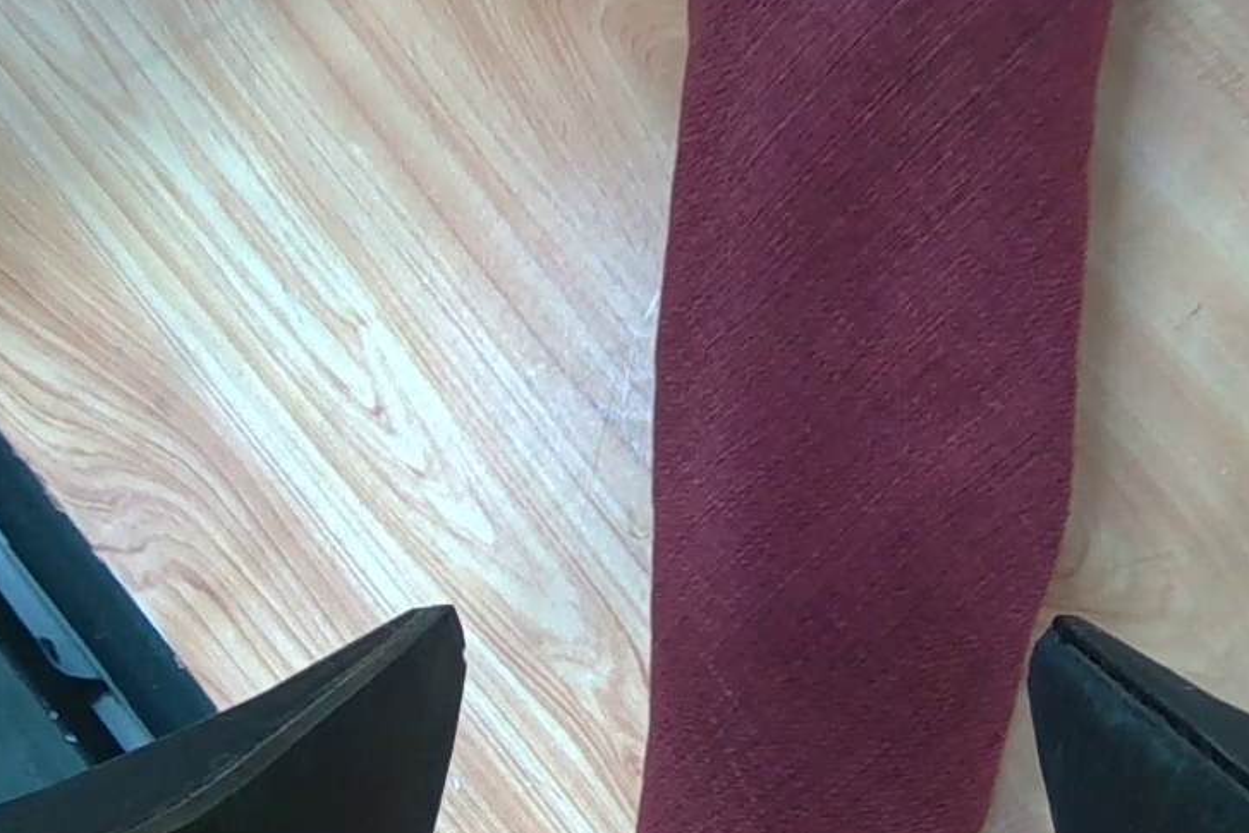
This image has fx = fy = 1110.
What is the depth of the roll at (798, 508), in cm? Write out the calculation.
Physical size ≈ 6.4 cm
Endpoints: (654, 499), (1062, 527)
Apparent size = √((1062 − 654)² + (527 − 499)²) = 409 px
Depth = focal length × physical size ÷ apparent size = 1110 × 6.4 ÷ 409 = 17.4 cm
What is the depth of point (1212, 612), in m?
0.182
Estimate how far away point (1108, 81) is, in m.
0.174
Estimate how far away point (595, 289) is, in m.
0.205
